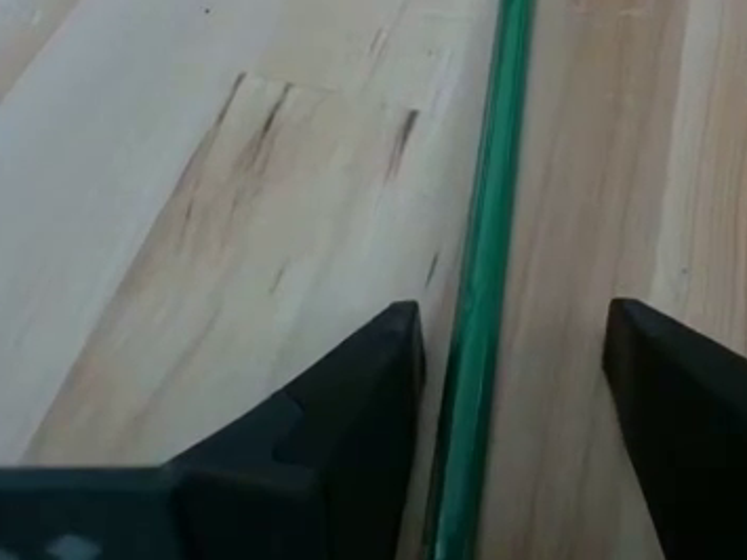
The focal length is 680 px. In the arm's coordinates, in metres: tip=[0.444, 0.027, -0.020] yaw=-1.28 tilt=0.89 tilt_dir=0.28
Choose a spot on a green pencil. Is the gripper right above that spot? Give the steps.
Green pencil: pixel (470, 382)
Where the gripper would land: (509, 331)
Gap right in the picture ≈ -0.008 m
Gap up in the picture ≈ -0.011 m
Picture right, in the arm's axes = (cos(yaw), sin(yaw)) = (cos(-1.28), sin(-1.28)) = (0.287, -0.958)
Picture up, in the arm's axes = (-sin(yaw), cos(yaw)) = (0.958, 0.287)
Move = gap right × picture right + gap up × picture up = -0.008 × (0.287, -0.958) + (-0.011) × (0.958, 0.287) = (-0.013, 0.005) m
Target = tip + move = (0.444, 0.027) + (-0.013, 0.005) = (0.431, 0.032) m
Length of the move = √((-0.013)² + 0.005²) = 0.014 m
Lined up (within 0.02 m)? 0.014 < 0.02, so yes
